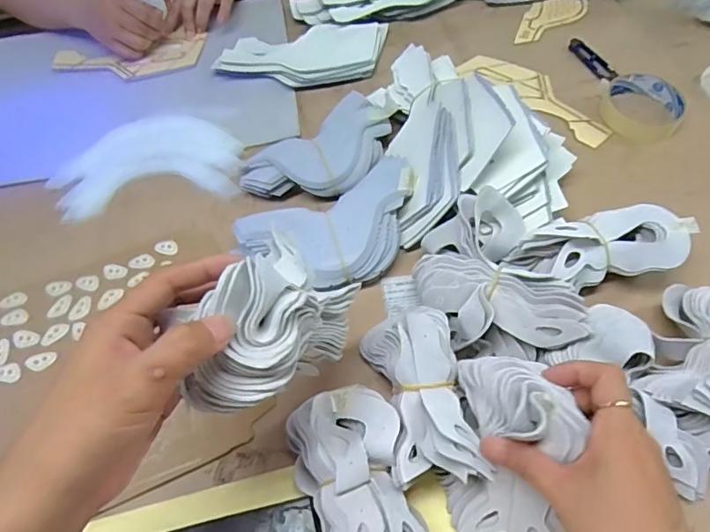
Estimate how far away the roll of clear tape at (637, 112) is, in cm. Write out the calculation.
Edge pixels: (600, 107), (685, 107)
Physical size ≈ 9.5 cm
Apparent size = 685 − 600 = 85 px
Focal length ≈ 510 px
Distance from the camera = focal length × physical size ÷ apparent size = 510 × 9.5 ÷ 85 = 57.0 cm
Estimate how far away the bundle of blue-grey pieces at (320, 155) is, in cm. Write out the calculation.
Edge pixels: (247, 192), (376, 108)
Physical size ≈ 16.6 cm
Apparent size = √((376 − 247)² + (192 − 108)²) = 154 px
Distance from the camera = focal length × physical size ÷ apparent size = 510 × 16.6 ÷ 154 = 55.0 cm
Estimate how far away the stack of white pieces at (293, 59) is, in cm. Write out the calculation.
Edge pixels: (211, 67), (384, 42)
Physical size ≈ 22.8 cm
Apparent size = √((384 − 211)² + (67 − 42)²) = 175 px
Distance from the camera = focal length × physical size ÷ apparent size = 510 × 22.8 ÷ 175 = 66.4 cm
